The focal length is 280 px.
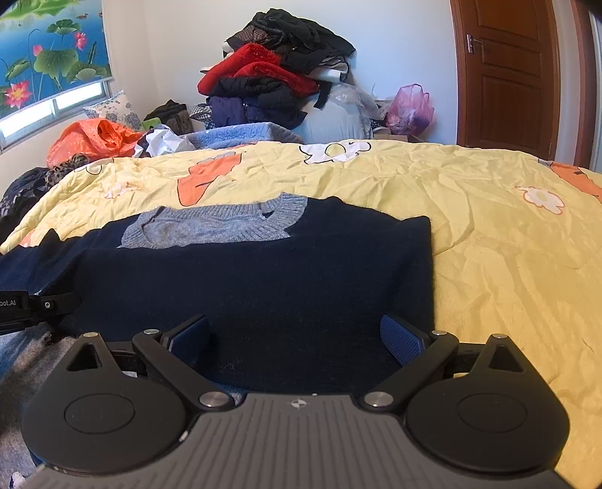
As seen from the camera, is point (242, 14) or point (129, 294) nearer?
point (129, 294)

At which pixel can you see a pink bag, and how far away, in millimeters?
(410, 109), 1476 millimeters

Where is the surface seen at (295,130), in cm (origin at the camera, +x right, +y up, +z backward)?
(-1.1, 67.7, -147.5)

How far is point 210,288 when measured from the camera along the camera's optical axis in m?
0.177

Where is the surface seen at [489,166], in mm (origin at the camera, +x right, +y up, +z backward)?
(259, 115, -301)

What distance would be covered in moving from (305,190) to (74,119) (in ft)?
7.614

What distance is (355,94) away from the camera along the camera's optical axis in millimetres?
1429

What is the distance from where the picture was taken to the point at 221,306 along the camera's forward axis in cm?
16.1

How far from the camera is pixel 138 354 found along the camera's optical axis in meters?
0.074

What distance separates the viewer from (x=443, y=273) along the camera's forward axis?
0.172m

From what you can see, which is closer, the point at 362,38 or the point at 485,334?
the point at 485,334

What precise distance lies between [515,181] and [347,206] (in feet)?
0.753

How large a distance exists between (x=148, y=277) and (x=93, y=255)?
0.286 feet

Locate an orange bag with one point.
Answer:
(94, 137)

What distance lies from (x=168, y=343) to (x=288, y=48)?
5.782 feet

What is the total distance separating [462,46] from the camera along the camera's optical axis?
4.199ft

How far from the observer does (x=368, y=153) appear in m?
0.363

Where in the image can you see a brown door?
(508, 72)

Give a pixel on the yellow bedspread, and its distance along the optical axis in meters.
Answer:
[489, 233], 0.194 meters

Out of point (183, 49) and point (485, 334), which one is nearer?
point (485, 334)

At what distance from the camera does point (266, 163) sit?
386mm
